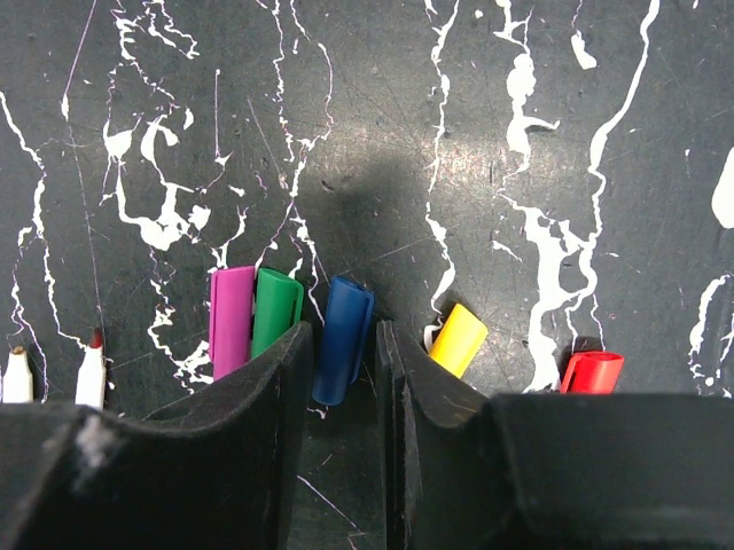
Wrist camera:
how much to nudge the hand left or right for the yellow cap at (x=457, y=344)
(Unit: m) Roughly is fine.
Around 0.04 m right.

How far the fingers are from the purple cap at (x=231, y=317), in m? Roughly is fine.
My estimate: 0.04 m.

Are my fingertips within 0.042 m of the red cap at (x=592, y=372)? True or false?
false

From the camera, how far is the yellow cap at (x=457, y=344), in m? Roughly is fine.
0.14 m.

